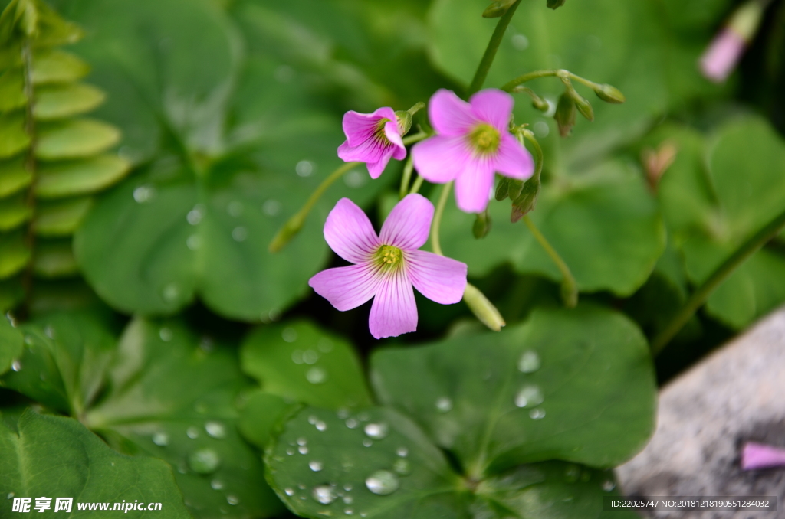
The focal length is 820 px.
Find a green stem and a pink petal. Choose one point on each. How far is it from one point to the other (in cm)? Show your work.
Green stem: at (560, 264), depth ≈ 10.3 cm
Pink petal: at (346, 285), depth ≈ 8.7 cm
Gap in the image plane ≈ 2.6 cm
Depth gap = 10.3 - 8.7 = 1.6 cm
Distance = sqrt(gap in the image plane^2 + depth gap^2) = sqrt(2.6^2 + 1.6^2) = 3.1 cm
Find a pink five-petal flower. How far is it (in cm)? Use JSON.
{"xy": [388, 266], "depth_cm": 8.9}
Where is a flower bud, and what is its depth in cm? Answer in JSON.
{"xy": [483, 308], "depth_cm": 9.2}
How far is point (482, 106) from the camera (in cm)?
7.7
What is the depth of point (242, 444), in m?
0.11
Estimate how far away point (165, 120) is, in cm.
13.1
